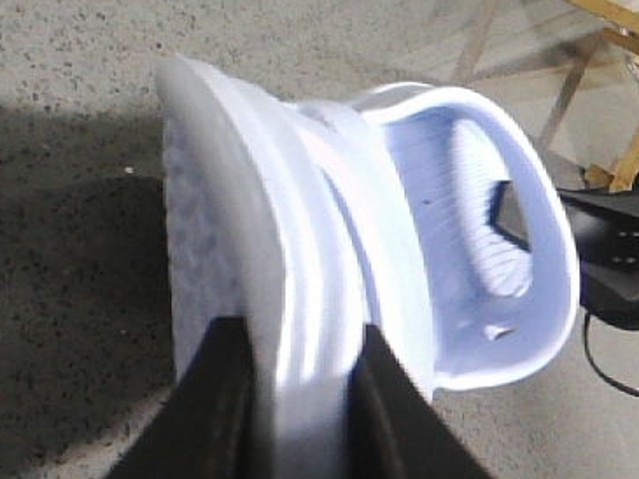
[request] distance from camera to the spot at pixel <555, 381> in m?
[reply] 0.640
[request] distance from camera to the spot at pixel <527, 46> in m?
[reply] 0.885
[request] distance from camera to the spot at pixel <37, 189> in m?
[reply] 0.258
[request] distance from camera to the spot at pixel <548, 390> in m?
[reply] 0.622
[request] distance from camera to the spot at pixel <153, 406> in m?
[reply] 0.277
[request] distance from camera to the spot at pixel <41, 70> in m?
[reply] 0.272
